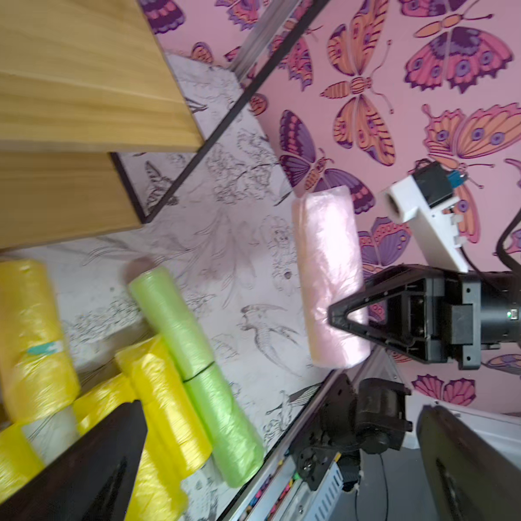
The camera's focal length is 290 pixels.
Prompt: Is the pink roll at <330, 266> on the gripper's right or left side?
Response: Right

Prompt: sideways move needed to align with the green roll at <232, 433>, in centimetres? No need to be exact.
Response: Left 6 centimetres

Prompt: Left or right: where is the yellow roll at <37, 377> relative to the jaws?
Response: Left

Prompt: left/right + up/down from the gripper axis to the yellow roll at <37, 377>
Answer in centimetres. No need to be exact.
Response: Left 21 centimetres, down 11 centimetres

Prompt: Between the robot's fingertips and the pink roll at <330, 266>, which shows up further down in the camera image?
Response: The robot's fingertips

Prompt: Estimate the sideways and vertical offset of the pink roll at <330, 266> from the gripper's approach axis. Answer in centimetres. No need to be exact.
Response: Right 4 centimetres, down 2 centimetres

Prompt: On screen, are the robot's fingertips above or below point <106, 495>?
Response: Above

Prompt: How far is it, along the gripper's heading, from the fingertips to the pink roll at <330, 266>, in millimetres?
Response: Roughly 136 millimetres

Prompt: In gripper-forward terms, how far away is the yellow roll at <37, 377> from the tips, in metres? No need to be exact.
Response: Roughly 0.12 metres

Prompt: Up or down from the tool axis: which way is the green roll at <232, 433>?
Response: Down

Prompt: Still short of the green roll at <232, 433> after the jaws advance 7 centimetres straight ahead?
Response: Yes

